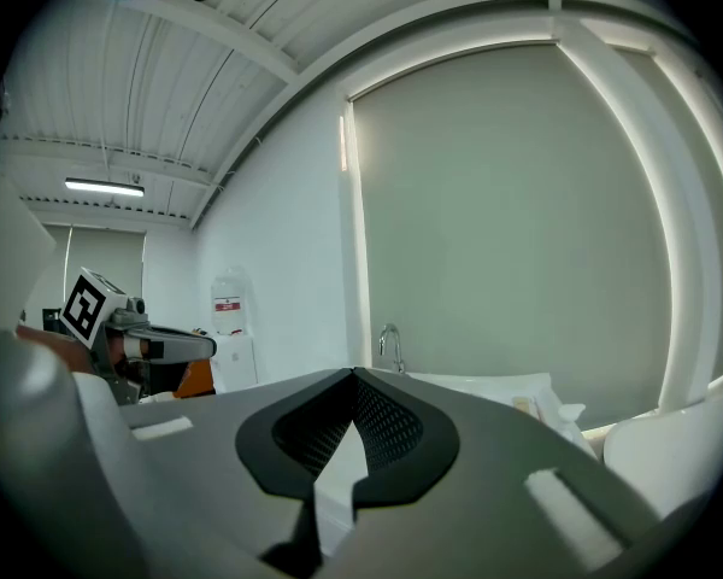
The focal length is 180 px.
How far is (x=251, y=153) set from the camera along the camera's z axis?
149.9 centimetres

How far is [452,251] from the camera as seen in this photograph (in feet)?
2.335

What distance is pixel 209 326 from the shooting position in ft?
7.215

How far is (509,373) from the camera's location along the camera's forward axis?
0.586 metres

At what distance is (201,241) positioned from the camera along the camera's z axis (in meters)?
2.514

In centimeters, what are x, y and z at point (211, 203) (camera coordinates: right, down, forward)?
(-247.4, -140.8, 231.1)

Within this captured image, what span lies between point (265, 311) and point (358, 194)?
3.200 feet

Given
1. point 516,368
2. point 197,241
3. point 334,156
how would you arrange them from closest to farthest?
point 516,368 → point 334,156 → point 197,241

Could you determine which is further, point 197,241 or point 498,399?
point 197,241

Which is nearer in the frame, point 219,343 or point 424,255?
point 424,255

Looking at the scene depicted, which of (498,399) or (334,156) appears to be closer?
(498,399)

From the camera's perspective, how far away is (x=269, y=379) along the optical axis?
47.23 inches

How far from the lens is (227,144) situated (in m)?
1.439

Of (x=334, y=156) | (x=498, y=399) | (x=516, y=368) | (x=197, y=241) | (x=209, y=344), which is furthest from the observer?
(x=197, y=241)

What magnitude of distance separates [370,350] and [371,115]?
1.429m

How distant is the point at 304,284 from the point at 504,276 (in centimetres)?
92.5

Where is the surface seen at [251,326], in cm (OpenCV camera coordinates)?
(-88.5, 30.3, 132.6)

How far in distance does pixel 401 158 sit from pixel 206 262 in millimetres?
2913

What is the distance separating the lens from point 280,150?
116.7 cm

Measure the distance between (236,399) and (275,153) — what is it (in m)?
1.759

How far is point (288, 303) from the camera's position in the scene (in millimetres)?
1030

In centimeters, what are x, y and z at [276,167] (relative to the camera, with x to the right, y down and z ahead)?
(-65.7, -94.8, 117.1)

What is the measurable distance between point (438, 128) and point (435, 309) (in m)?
0.897
